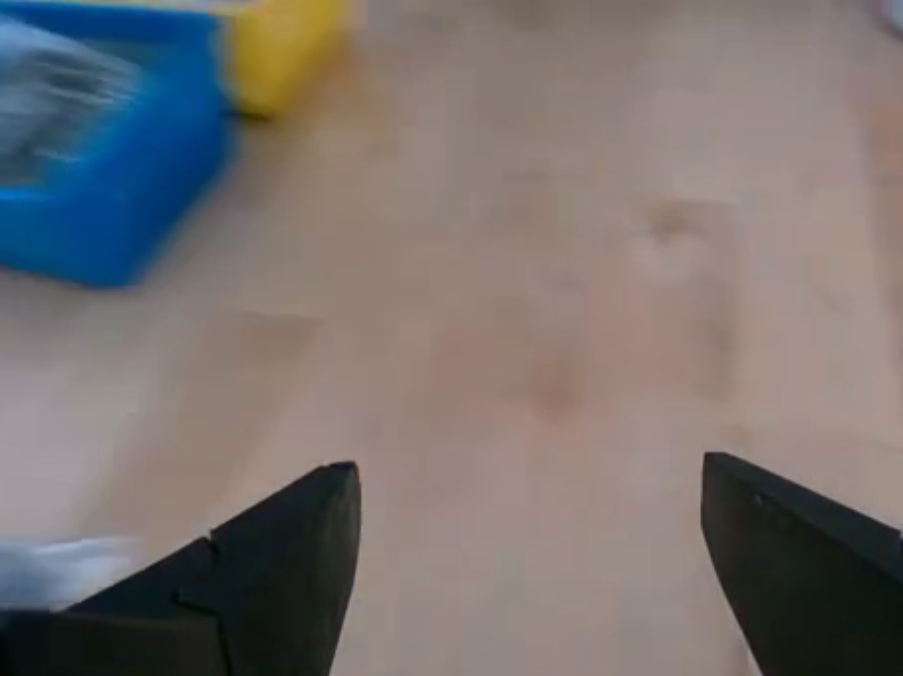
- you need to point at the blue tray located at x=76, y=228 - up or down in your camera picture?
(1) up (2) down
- 1
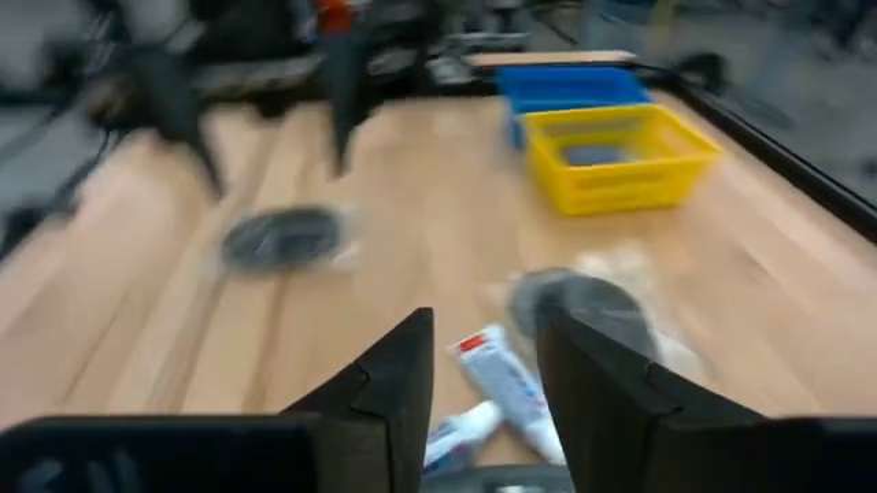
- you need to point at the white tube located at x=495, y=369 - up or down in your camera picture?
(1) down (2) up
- 1
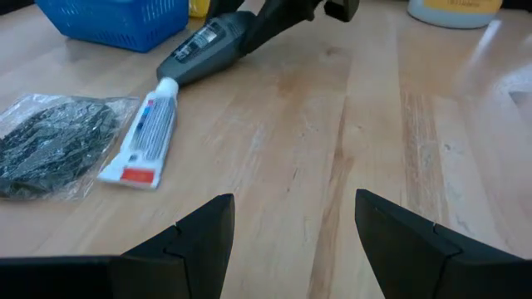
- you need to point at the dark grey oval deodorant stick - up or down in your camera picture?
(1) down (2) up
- 2
